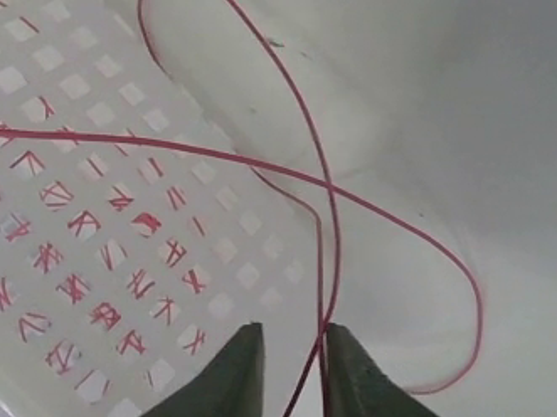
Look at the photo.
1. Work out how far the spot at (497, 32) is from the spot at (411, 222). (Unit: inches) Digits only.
2.9
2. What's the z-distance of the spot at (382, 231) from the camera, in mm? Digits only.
202
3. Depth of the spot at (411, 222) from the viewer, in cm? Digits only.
18.9
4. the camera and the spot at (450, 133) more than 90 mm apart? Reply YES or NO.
YES
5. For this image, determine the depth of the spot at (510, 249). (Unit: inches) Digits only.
6.5
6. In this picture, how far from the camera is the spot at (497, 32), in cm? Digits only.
12.5
